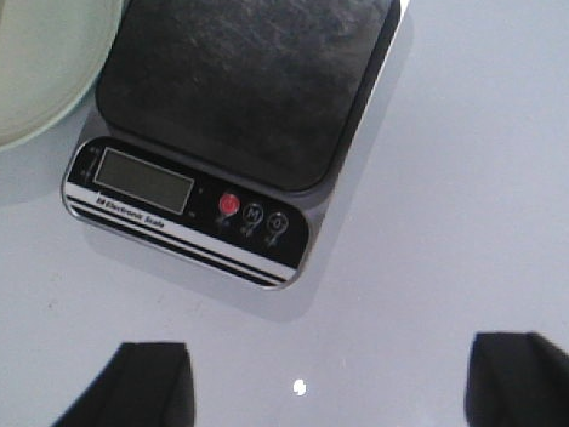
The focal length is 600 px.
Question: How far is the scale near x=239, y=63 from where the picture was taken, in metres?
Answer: 0.327 m

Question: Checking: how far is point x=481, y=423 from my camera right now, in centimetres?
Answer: 10.6 cm

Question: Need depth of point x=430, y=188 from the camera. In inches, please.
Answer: 13.6 in

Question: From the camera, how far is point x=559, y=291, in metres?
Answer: 0.334 m

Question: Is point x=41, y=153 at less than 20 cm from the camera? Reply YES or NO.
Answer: NO

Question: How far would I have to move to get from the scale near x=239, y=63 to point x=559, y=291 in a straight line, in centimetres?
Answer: 22.0 cm

